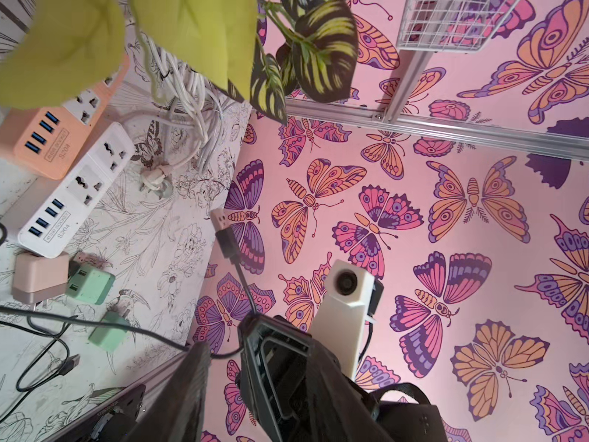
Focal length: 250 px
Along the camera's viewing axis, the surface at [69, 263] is 0.270 meters out.
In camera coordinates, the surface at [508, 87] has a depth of 0.578 meters.
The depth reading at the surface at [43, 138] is 0.196 meters.
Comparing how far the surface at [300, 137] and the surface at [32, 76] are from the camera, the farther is the surface at [300, 137].
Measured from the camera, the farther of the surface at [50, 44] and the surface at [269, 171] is the surface at [269, 171].
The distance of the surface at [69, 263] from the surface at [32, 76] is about 0.315 meters.
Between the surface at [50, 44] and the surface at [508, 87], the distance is 0.755 meters.
